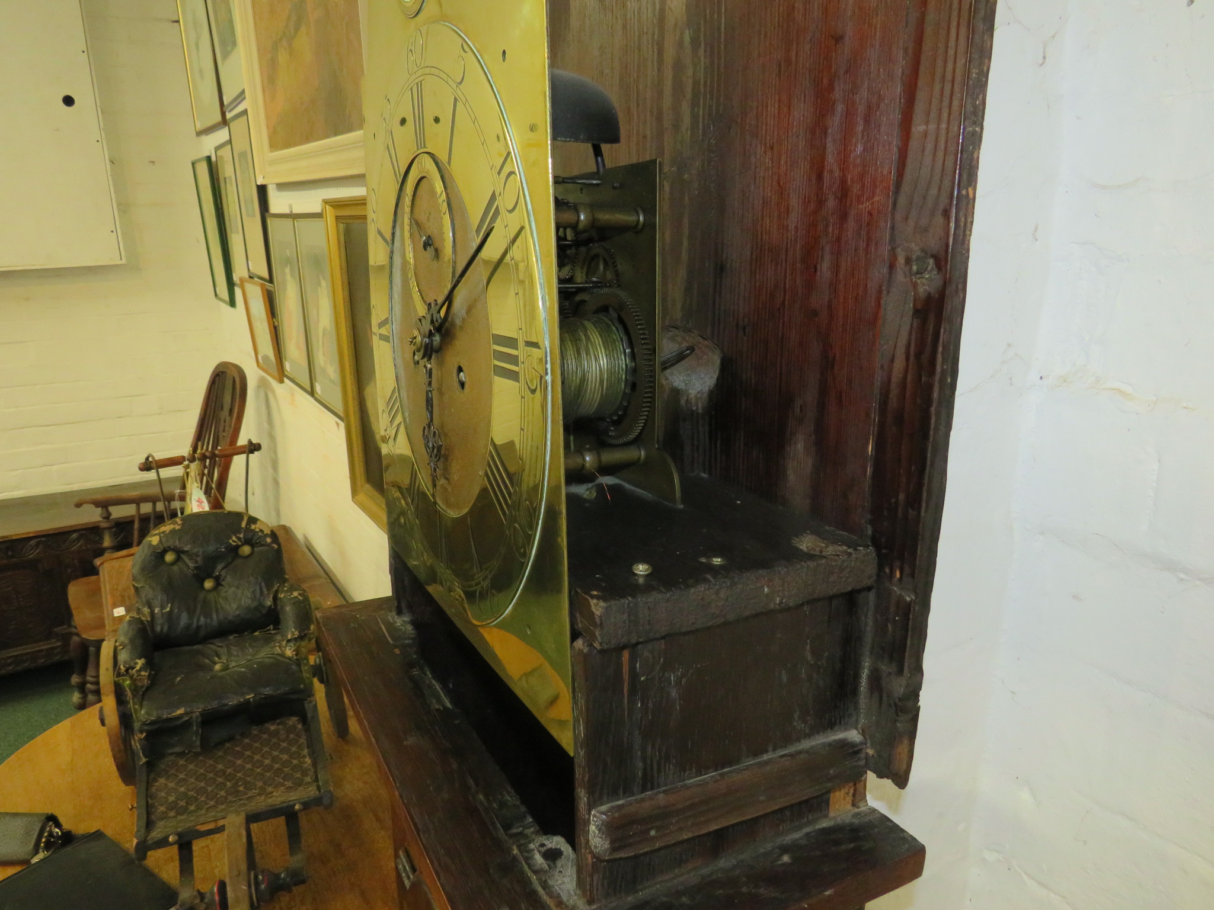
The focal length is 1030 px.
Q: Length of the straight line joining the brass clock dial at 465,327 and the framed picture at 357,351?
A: 0.665 m
